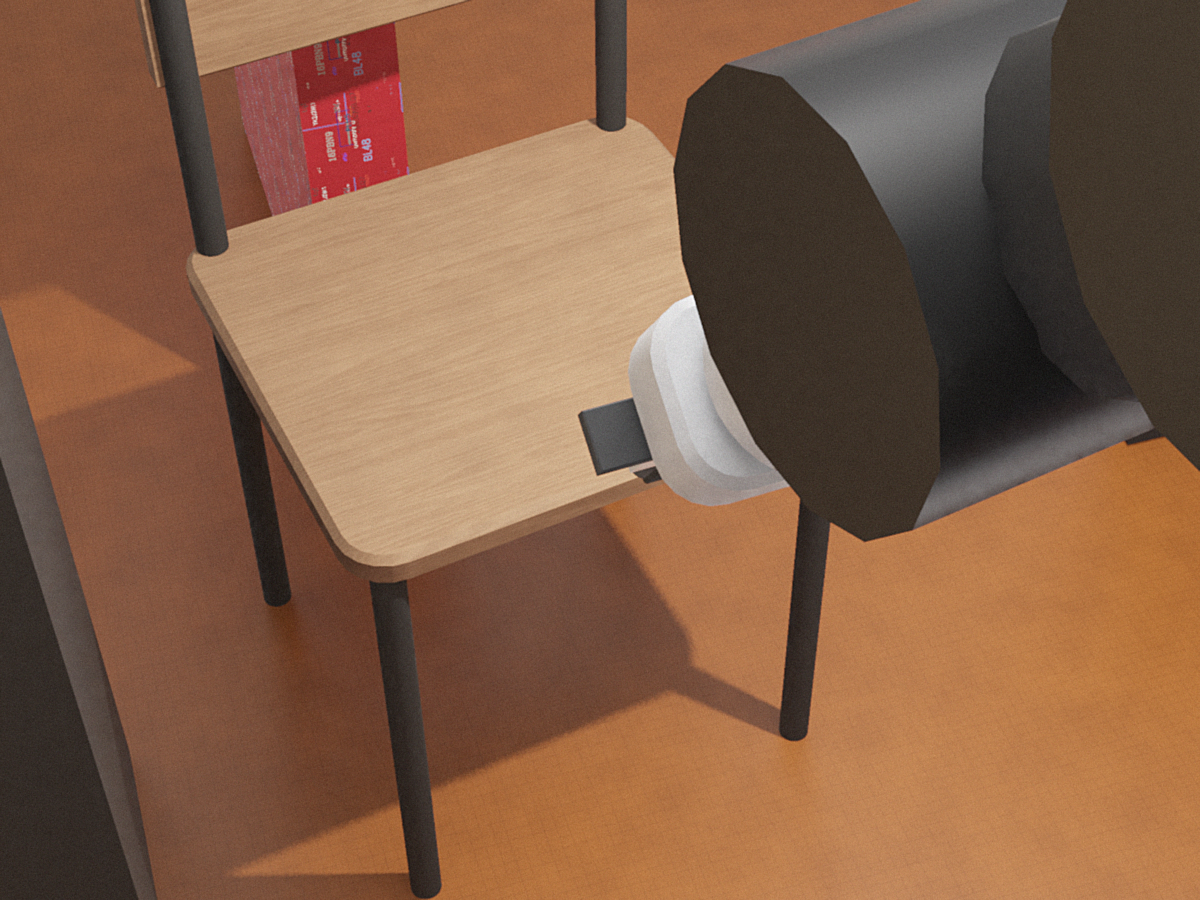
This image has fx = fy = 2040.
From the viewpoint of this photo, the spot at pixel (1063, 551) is 2.10 m away.
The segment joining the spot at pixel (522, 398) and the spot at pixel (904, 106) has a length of 1.26 m.
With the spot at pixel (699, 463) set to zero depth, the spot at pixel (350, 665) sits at 1.50 m.
